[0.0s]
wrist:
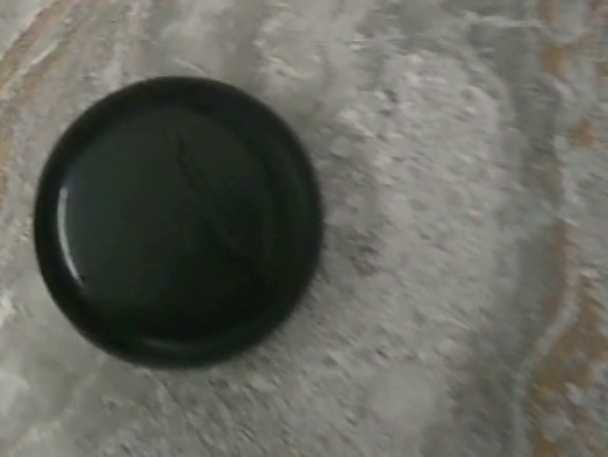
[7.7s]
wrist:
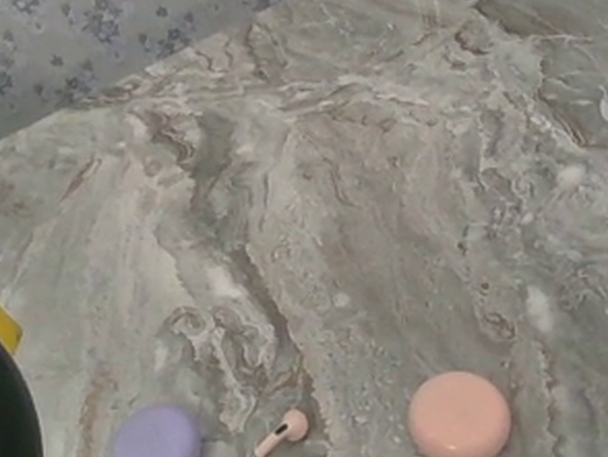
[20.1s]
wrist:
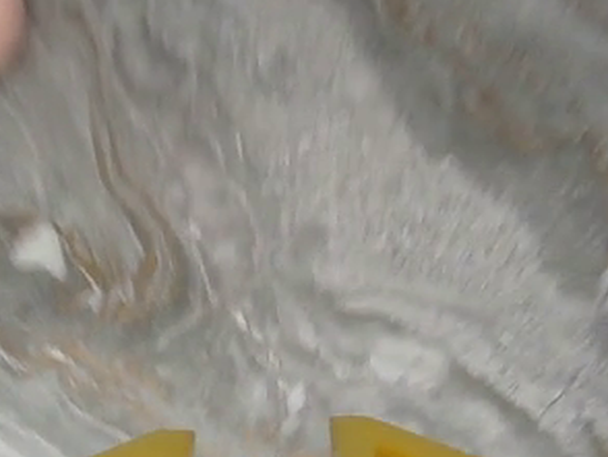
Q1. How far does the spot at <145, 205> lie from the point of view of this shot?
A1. 11.1in.

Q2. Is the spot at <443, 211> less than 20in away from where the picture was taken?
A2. Yes.

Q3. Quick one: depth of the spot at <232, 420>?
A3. 10.6in.

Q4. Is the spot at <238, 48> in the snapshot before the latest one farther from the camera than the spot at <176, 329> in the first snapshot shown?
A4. Yes.

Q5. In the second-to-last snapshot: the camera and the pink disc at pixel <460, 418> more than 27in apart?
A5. No.

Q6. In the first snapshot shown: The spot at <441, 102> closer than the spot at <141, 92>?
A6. No.

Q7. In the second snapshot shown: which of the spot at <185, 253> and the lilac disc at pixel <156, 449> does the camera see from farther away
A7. The spot at <185, 253>.

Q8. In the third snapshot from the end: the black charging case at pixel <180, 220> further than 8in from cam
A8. No.

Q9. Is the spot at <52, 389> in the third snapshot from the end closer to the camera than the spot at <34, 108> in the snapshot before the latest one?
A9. Yes.

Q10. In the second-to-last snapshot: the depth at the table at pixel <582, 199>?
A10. 20.3in.

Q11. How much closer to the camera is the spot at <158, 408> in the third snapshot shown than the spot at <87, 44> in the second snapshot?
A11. 20.0in.

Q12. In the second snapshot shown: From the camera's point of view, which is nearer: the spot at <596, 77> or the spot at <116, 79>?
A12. The spot at <596, 77>.

